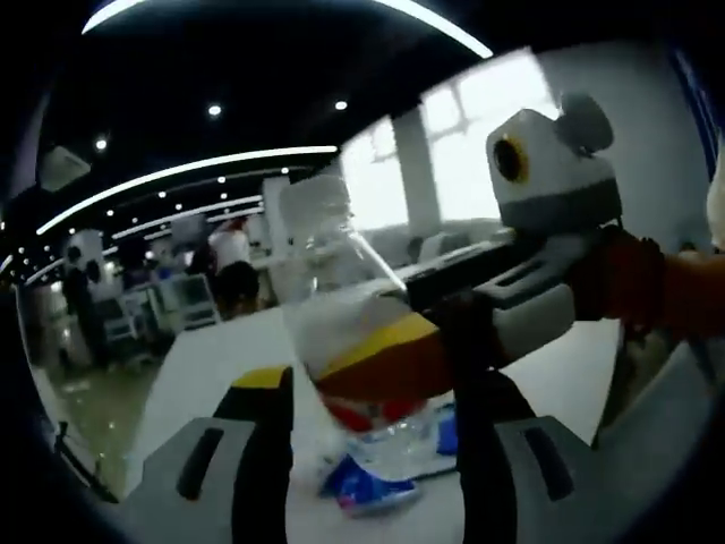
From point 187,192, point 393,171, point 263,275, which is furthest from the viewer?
point 187,192

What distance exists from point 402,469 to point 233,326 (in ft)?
2.955

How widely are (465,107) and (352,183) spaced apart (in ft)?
8.819

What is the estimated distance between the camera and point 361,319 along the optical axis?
8.3 cm

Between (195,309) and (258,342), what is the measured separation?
191.0 centimetres

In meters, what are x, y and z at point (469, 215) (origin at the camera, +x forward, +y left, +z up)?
(2.563, -1.113, 0.577)

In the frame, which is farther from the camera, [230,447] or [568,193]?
[568,193]

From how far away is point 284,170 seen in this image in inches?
197.10

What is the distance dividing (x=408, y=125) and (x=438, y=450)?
3.466m

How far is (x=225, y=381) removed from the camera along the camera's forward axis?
0.488 meters

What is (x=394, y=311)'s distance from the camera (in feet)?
0.290

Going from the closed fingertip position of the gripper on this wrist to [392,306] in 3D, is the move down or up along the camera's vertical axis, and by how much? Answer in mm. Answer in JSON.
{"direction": "up", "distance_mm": 36}

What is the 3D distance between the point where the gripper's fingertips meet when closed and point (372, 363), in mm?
57

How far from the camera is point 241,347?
2.234 feet

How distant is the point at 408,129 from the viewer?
114.99 inches

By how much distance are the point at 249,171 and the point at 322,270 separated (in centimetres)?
542.6

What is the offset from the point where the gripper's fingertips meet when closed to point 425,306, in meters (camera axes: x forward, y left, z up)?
(0.011, -0.033, 0.027)

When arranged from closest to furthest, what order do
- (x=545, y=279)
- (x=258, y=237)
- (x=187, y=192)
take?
1. (x=545, y=279)
2. (x=187, y=192)
3. (x=258, y=237)

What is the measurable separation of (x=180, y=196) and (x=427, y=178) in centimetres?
544.1

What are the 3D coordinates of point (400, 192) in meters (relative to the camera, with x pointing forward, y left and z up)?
(3.500, -0.425, 1.117)

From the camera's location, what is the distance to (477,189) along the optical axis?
2.385 meters

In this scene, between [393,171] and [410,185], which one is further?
[393,171]

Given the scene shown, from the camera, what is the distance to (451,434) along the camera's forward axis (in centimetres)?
27.8

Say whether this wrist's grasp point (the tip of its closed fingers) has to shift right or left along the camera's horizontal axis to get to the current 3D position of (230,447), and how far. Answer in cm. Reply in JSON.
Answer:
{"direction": "left", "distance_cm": 3.5}

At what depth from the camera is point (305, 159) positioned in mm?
4972

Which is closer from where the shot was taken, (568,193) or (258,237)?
(568,193)

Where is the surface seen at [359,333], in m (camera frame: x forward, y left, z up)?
(0.081, 0.004, -0.023)
